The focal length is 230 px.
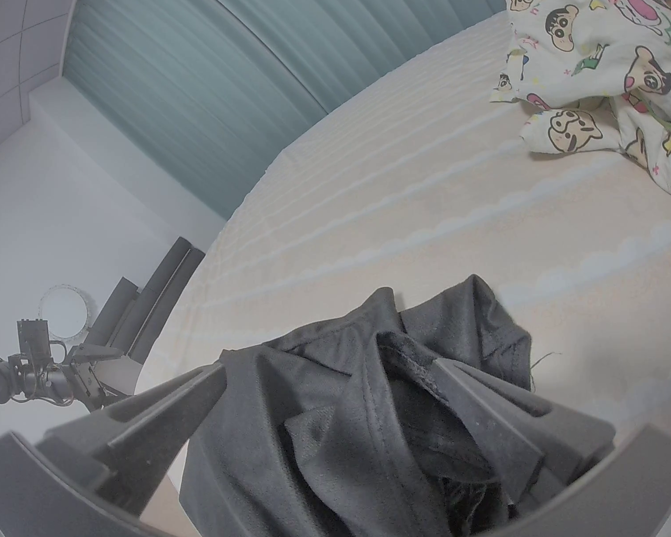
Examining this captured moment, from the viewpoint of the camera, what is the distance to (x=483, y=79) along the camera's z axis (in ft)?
0.876

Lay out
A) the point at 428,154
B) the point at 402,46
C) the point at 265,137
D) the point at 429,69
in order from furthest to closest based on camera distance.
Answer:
the point at 265,137, the point at 402,46, the point at 429,69, the point at 428,154

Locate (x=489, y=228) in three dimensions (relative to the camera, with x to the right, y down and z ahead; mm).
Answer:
(115, -28, 151)

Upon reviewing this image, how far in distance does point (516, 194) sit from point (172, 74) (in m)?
2.132

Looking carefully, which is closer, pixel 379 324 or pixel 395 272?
pixel 379 324

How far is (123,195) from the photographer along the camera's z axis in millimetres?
1561

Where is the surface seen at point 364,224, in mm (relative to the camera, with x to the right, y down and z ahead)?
(33, -49, 258)

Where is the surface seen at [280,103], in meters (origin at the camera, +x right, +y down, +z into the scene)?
(-0.362, -1.093, 1.280)

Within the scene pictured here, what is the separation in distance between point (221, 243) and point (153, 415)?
80.0 centimetres

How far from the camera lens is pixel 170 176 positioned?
1896 mm

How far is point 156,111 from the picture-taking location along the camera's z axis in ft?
4.397

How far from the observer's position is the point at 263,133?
1.477 metres

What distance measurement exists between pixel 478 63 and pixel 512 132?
0.329 metres

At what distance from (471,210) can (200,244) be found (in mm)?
2437

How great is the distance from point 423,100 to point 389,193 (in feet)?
0.947

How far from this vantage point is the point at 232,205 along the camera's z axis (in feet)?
6.993

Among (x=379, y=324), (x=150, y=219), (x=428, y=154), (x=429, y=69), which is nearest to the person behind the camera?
(x=379, y=324)

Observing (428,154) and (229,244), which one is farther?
(229,244)

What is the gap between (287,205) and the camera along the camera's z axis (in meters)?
0.495

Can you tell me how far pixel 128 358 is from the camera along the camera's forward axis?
1.453 m

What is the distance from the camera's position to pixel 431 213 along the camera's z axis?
19.9 cm

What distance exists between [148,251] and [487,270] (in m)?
2.439

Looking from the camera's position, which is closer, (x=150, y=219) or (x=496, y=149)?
(x=496, y=149)
